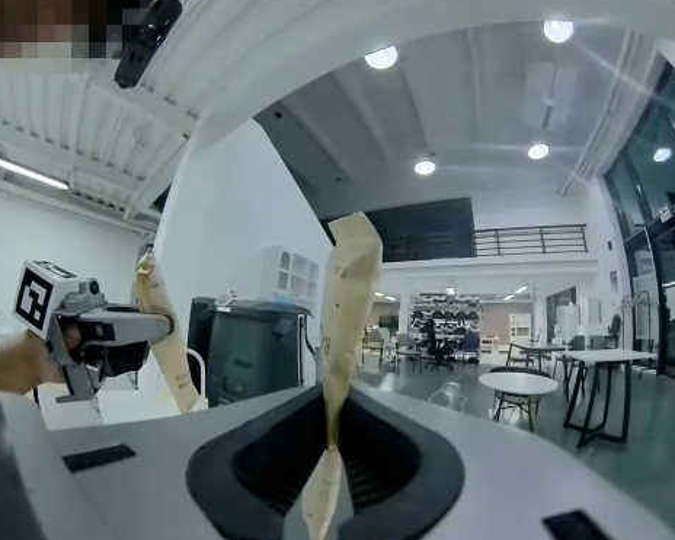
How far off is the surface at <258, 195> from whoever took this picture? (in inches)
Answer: Roughly 112.7 inches from the viewpoint.
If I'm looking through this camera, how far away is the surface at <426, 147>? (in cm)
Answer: The depth is 598.1 centimetres.
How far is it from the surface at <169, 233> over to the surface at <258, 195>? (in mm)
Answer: About 1953 millimetres.
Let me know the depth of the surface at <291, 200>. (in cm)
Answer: Estimated at 352.4 centimetres.
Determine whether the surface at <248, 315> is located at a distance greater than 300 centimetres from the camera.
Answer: no
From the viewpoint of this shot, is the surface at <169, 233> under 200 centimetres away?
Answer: yes
